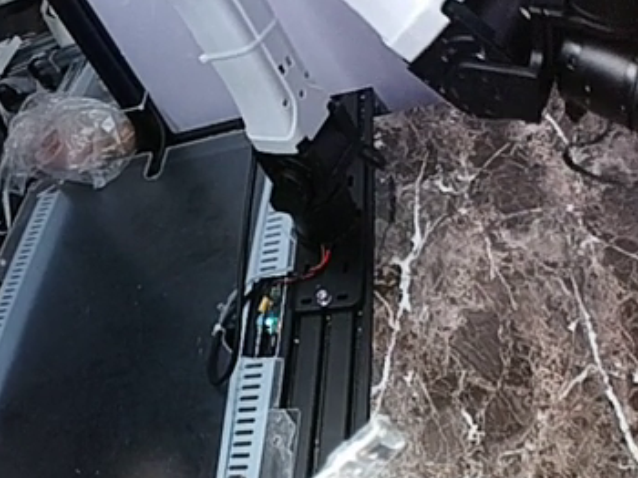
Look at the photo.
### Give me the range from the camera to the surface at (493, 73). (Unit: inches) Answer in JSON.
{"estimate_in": 12.7}

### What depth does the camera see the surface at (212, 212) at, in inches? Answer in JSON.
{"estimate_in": 28.1}

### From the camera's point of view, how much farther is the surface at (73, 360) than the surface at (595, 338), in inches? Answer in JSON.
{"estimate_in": 6.4}

